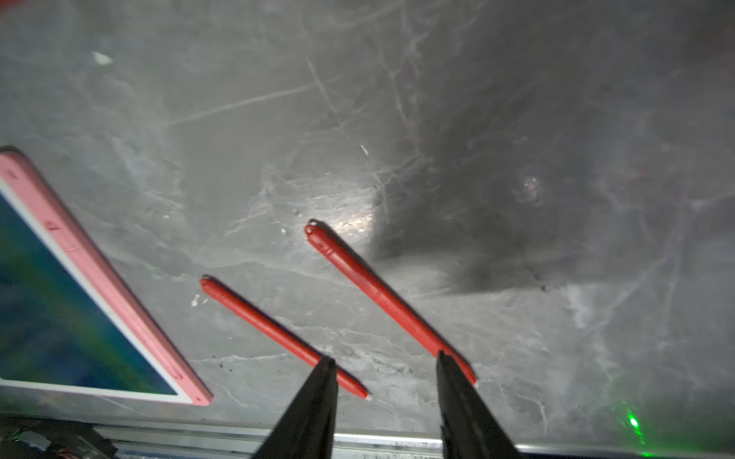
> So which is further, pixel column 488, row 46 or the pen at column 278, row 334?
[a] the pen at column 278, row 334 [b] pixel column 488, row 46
[a]
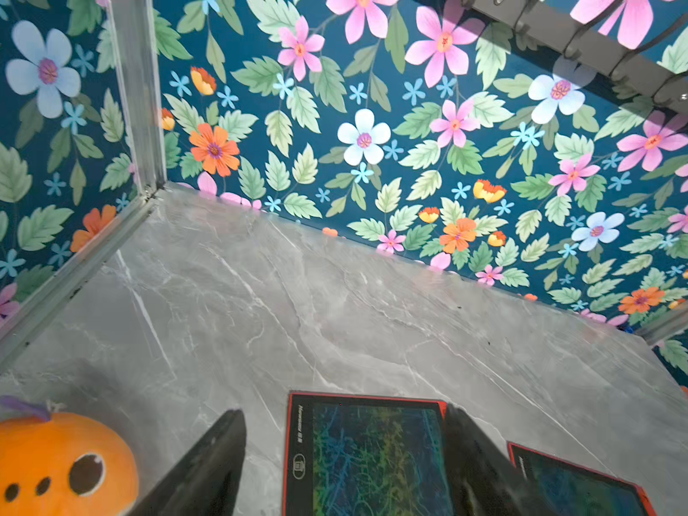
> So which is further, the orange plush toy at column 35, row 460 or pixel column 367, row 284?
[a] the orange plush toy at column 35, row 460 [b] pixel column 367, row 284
[b]
